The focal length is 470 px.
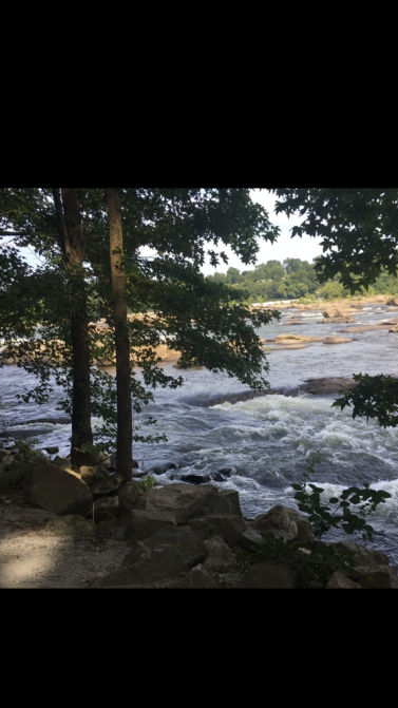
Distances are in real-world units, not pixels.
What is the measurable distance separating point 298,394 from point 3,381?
10278mm

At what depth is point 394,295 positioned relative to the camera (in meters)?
38.5

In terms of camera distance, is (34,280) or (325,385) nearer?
(34,280)

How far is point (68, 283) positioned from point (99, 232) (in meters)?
1.63

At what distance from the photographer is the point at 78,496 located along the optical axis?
18.2ft

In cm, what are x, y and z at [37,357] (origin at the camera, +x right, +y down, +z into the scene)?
(-234, 5, 695)

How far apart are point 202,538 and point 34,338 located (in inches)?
165

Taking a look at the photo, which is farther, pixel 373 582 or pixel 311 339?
pixel 311 339

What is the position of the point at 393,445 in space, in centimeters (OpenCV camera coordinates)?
(395, 186, 937)

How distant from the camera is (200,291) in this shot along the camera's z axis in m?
6.65

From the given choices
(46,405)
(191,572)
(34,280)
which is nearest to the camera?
(191,572)

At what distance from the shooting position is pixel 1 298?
5.92m

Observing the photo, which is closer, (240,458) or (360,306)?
(240,458)

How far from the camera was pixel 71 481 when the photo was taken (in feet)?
18.5

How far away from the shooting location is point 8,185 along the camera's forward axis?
2.41 meters

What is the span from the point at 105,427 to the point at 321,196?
13.9 feet

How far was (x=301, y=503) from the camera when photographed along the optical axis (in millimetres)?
3184

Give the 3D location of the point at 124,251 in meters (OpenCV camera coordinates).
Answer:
(-0.93, -1.27, 6.05)

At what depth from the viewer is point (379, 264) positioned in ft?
12.6

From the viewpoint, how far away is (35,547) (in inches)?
170

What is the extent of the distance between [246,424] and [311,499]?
8.80 meters

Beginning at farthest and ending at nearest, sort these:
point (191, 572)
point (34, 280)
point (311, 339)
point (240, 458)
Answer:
1. point (311, 339)
2. point (240, 458)
3. point (34, 280)
4. point (191, 572)

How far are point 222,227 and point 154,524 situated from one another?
4.22 metres
